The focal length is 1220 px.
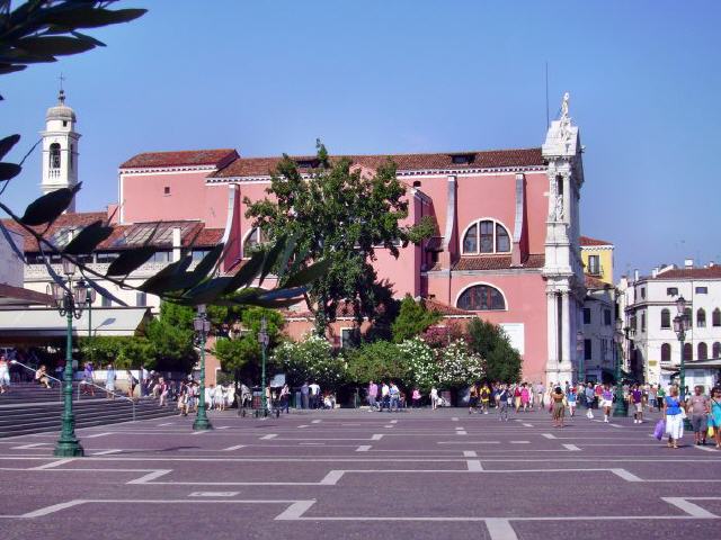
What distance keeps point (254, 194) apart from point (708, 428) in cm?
4402

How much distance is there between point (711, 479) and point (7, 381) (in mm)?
30301

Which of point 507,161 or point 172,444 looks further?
point 507,161

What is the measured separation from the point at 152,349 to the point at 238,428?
649 inches

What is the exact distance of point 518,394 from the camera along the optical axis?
55.4 m

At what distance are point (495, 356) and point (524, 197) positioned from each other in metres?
12.0

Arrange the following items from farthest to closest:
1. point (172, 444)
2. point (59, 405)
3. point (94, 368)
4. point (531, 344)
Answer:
1. point (531, 344)
2. point (94, 368)
3. point (59, 405)
4. point (172, 444)

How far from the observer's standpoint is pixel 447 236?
68.9 m

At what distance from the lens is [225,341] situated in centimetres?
5478

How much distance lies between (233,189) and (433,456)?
4514 centimetres

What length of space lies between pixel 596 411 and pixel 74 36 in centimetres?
5629

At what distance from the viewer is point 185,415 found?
49.3 meters

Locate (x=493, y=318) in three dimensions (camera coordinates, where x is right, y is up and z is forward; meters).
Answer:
(7.28, -2.67, 66.69)

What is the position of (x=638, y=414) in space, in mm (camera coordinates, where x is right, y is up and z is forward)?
(9876, -5148, 43469)

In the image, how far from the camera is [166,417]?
48.4 metres

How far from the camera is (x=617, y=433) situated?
119ft

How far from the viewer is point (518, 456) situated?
2638cm

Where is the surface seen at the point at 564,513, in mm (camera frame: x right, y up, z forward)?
(2554, -3046, 15266)

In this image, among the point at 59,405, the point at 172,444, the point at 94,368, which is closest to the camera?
the point at 172,444

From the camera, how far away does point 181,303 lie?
10.8 feet

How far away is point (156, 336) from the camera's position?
55.7 meters

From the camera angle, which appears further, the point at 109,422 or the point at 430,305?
the point at 430,305
